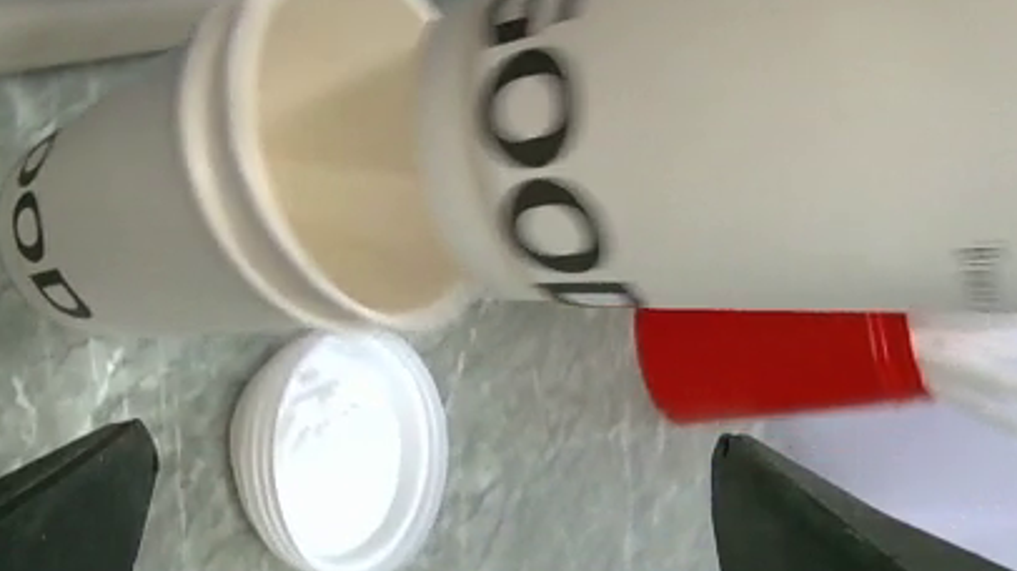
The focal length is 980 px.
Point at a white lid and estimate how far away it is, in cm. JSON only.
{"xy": [336, 434], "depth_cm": 36.0}
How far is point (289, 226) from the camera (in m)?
0.207
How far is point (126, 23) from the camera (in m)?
0.295
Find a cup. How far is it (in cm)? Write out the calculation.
Position in the image: (136, 226)
Edges: (227, 3), (234, 328)
Apparent span = √((234 - 227)² + (328 - 3)²) = 325 px
Actual span ≈ 7.6 cm
Distance = focal length · actual span / apparent span = 980 · 7.6 / 325 = 22.9 cm
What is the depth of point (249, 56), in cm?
20.1
